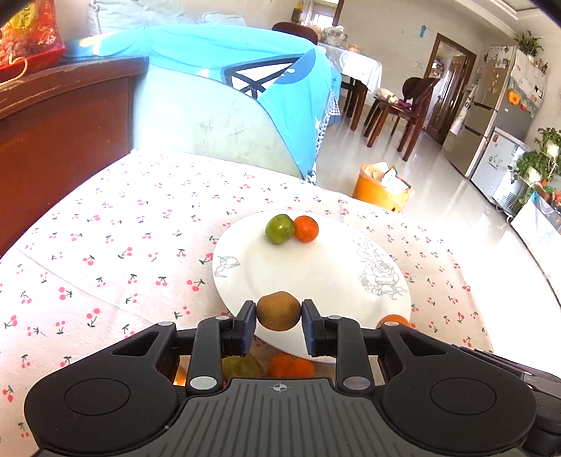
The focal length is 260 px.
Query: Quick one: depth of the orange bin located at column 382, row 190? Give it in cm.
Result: 75.8 centimetres
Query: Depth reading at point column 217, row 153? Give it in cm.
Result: 40.8 centimetres
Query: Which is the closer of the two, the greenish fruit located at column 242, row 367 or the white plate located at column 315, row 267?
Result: The greenish fruit
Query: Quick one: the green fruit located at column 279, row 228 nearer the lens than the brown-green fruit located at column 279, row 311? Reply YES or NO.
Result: NO
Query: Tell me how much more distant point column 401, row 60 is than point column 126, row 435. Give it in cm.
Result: 322.7 centimetres
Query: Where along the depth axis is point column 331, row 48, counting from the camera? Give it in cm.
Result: 184.6 centimetres
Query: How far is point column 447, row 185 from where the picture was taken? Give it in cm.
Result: 206.0 centimetres
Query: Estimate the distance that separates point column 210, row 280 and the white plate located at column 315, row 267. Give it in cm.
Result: 11.1 centimetres
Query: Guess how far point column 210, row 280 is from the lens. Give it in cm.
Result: 23.9 centimetres
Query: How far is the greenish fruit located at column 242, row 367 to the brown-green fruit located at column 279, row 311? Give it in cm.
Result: 5.8 centimetres
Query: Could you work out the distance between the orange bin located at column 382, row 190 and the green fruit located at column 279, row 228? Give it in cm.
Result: 59.4 centimetres
